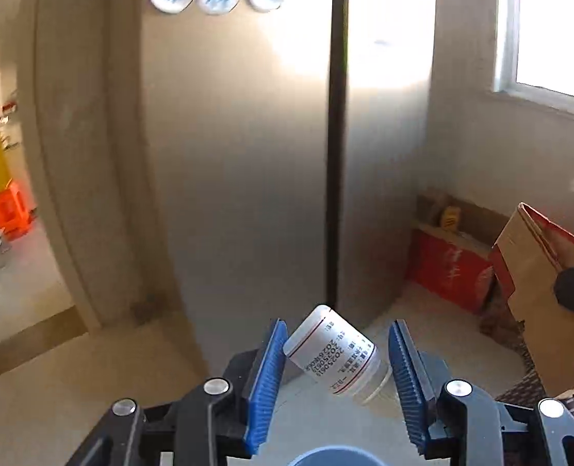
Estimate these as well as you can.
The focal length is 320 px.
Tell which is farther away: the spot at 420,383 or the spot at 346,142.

the spot at 346,142

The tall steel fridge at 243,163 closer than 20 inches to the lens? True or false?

false

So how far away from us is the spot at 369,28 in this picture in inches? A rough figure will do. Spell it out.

twenty-six inches

